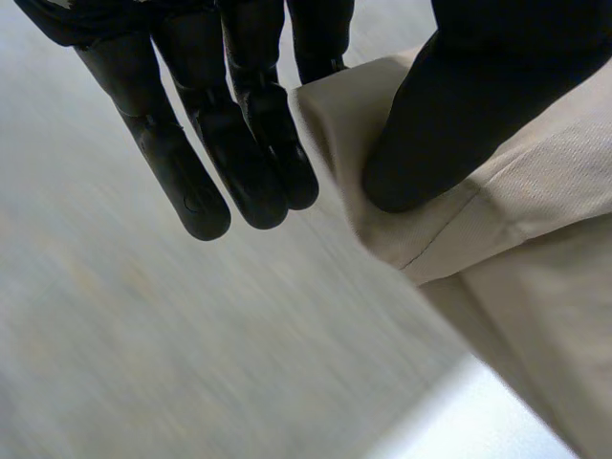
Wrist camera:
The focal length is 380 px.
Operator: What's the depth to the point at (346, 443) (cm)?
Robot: Estimated at 52.3 cm.
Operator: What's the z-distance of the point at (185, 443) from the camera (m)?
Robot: Approximately 0.483 m.
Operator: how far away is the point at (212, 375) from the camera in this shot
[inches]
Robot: Close to 19.9 in.
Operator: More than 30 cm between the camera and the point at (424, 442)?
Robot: Yes
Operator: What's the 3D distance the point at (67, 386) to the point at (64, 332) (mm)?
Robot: Close to 68 mm.
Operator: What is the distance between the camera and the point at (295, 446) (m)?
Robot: Looks like 0.509 m.
